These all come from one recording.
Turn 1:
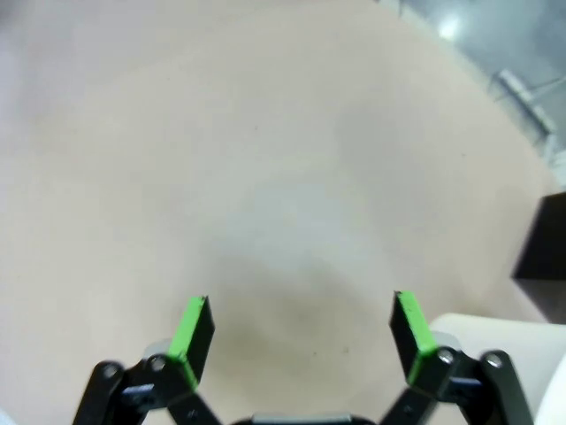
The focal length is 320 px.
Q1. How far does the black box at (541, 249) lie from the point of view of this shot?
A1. The camera sees the black box at (541, 249) at a depth of 258mm.

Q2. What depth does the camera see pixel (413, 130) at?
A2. From where the picture was taken, pixel (413, 130) is about 284mm away.

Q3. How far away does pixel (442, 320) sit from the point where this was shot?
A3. The depth of pixel (442, 320) is 261mm.

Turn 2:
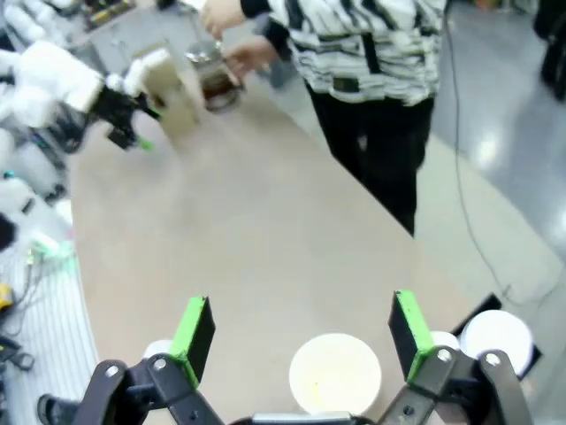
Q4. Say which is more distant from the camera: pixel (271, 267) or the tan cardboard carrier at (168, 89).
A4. Checking pixel (271, 267) against the tan cardboard carrier at (168, 89), the farther from the camera turns out to be the tan cardboard carrier at (168, 89).

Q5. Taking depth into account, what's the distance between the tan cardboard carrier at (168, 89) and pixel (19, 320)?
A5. The Euclidean distance from the tan cardboard carrier at (168, 89) to pixel (19, 320) measures 827mm.

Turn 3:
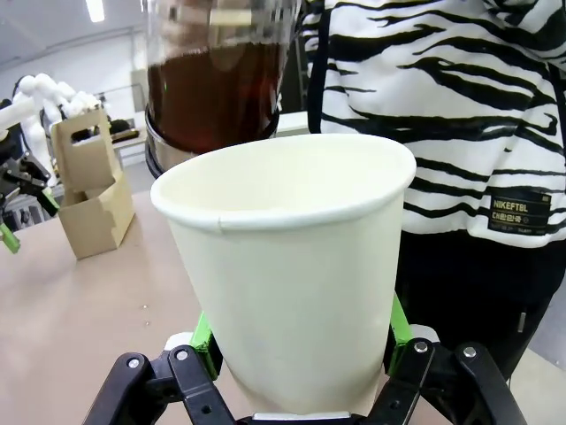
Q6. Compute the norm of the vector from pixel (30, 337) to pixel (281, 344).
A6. A string stretched from pixel (30, 337) to pixel (281, 344) would measure 380mm.

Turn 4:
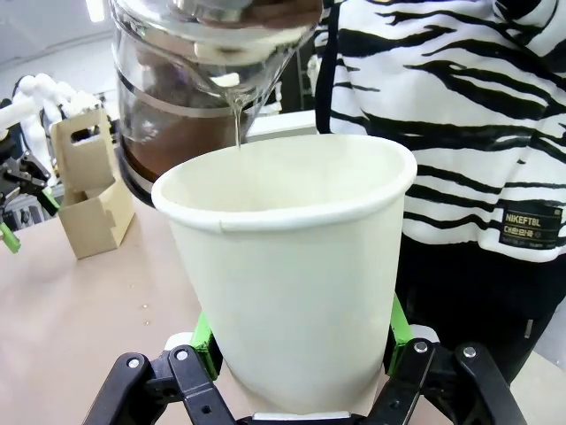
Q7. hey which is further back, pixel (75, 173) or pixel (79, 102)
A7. Comparing how far pixel (75, 173) and pixel (79, 102) are from the camera, the farther is pixel (79, 102).

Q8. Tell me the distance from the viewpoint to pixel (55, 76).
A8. The depth of pixel (55, 76) is 4524mm.

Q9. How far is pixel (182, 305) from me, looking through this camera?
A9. The z-distance from the camera to pixel (182, 305) is 332mm.

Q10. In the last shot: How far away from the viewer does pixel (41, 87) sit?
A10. From where the picture was taken, pixel (41, 87) is about 1492mm away.

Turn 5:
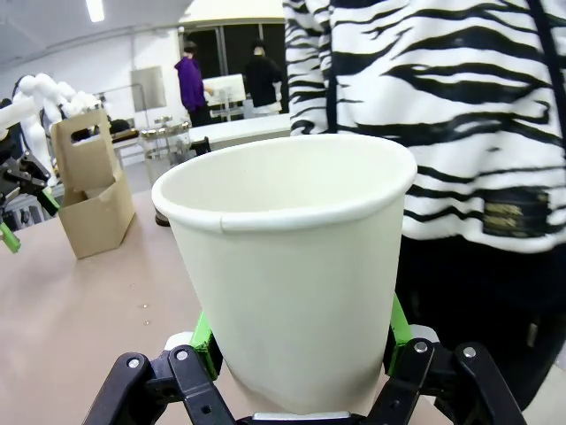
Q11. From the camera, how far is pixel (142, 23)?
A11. The distance from the camera to pixel (142, 23) is 4755mm.

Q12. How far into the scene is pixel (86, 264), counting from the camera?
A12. The camera sees pixel (86, 264) at a depth of 436mm.

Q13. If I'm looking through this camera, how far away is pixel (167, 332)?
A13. In camera coordinates, pixel (167, 332) has a depth of 292mm.

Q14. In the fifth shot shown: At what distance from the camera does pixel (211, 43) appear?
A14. The range from the camera to pixel (211, 43) is 5614mm.

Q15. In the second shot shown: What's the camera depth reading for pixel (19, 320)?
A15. The estimated depth of pixel (19, 320) from the camera is 709mm.

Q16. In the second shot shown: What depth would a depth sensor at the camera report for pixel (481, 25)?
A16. The range from the camera to pixel (481, 25) is 2842mm.

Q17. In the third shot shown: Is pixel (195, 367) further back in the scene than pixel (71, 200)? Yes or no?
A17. No.

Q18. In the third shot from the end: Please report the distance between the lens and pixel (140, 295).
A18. The estimated depth of pixel (140, 295) from the camera is 355mm.

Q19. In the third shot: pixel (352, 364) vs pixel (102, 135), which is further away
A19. Seen from the camera, of pixel (352, 364) and pixel (102, 135) the further one is pixel (102, 135).

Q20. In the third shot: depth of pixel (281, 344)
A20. From where the picture was taken, pixel (281, 344) is about 82mm away.

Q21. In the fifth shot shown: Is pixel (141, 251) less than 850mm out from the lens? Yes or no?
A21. Yes.

